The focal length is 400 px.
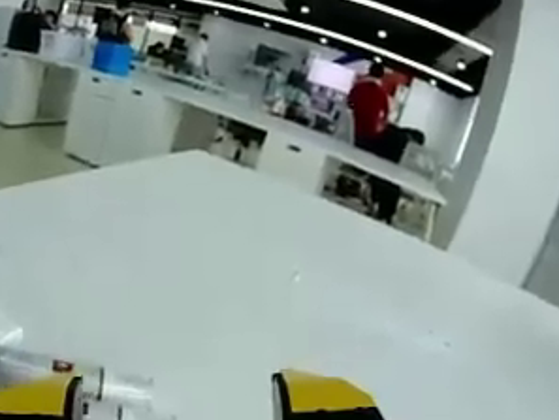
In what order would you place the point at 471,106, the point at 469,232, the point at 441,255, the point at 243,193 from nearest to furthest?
the point at 243,193 < the point at 441,255 < the point at 469,232 < the point at 471,106

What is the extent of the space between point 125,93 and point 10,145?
106.0 cm

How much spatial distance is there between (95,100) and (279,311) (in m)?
2.752

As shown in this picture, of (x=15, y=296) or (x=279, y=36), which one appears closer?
(x=15, y=296)

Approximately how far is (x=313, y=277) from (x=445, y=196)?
272.0 centimetres

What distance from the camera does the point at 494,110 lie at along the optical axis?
2.463 meters

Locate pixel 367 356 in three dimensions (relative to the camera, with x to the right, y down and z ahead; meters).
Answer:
(0.116, 0.177, 0.460)

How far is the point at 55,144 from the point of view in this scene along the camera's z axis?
299.9 centimetres

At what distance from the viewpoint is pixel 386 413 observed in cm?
37.1

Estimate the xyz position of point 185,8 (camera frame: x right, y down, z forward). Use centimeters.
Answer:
(-113.6, -271.3, 474.7)

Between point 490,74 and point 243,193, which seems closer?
point 243,193

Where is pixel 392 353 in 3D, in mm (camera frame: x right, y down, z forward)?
(156, 183, 487)

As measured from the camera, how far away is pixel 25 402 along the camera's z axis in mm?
75

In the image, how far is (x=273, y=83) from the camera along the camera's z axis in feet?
15.958

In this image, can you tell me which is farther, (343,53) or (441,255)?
(343,53)

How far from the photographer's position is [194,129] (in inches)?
127.81

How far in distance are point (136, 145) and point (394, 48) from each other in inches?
155.40

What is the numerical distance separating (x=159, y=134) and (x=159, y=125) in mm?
81

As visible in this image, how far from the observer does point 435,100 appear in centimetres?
497.3

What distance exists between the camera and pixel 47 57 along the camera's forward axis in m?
2.792

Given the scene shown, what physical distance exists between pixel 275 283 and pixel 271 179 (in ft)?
2.040

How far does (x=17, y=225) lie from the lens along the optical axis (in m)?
0.430

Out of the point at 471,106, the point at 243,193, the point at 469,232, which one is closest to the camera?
the point at 243,193
